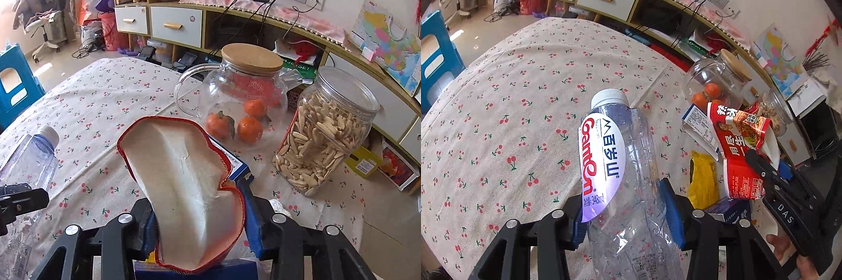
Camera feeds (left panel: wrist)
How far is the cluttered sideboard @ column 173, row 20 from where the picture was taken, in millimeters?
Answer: about 811 mm
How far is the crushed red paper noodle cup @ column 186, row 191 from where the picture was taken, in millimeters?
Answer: about 96 mm
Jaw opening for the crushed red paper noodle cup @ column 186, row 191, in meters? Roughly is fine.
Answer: about 0.05 m
